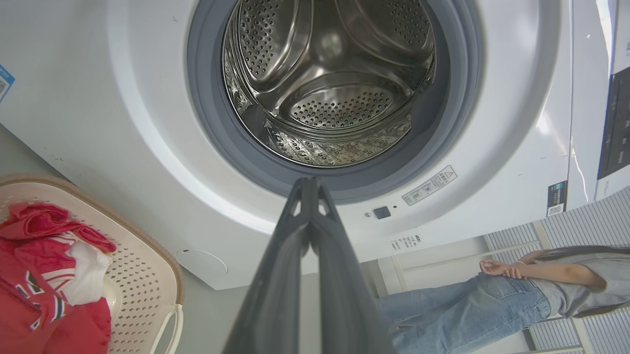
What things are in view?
Washing machine, laundry basket, red and white clothes, person in jeans, gripper
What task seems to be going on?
The gripper seems to be loading or unloading laundry at a washing machine.
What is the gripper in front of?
An open front-loading washing machine
For this image, is the basket at column 142, row 276 less than 70 cm away from the camera?
yes
Which is nearer in depth, the spot at pixel column 372, row 97 or the spot at pixel column 143, row 174? Answer in a sentence.
In the comparison between the spot at pixel column 372, row 97 and the spot at pixel column 143, row 174, the closer to the camera is the spot at pixel column 143, row 174.
The spot at pixel column 120, row 276 and the spot at pixel column 385, row 270: which one is nearer to the camera? Answer in a sentence.
Comparing the spot at pixel column 120, row 276 and the spot at pixel column 385, row 270, the smaller distance from the camera belongs to the spot at pixel column 120, row 276.
How far does the camera sit from the spot at pixel column 397, row 173 in centimeters? Roughly is fine. Answer in a sentence.
Along the camera's viewing axis, the spot at pixel column 397, row 173 is 35 cm out.
